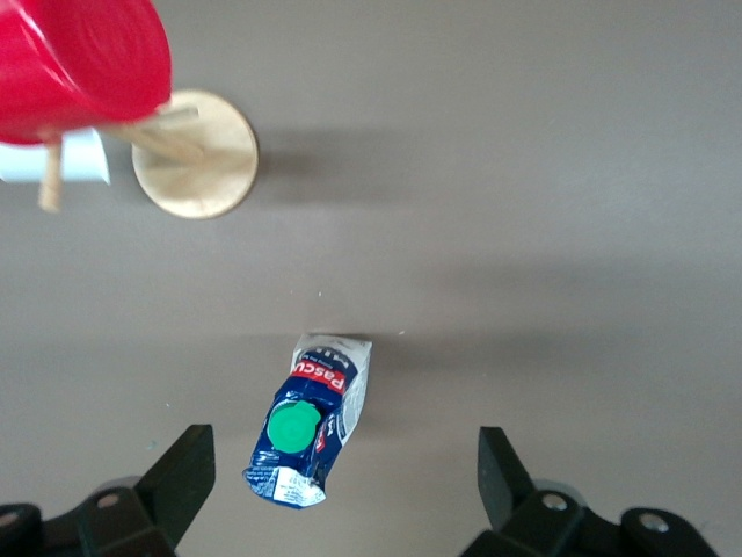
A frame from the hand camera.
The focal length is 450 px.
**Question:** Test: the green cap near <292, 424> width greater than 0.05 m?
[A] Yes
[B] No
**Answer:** [B]

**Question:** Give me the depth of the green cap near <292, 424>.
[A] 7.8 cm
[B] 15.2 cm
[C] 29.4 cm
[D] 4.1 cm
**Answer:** [C]

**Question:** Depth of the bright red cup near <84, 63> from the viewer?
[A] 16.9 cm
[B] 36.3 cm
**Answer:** [A]

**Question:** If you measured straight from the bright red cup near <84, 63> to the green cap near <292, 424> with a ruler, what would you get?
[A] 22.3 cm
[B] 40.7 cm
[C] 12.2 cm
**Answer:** [A]

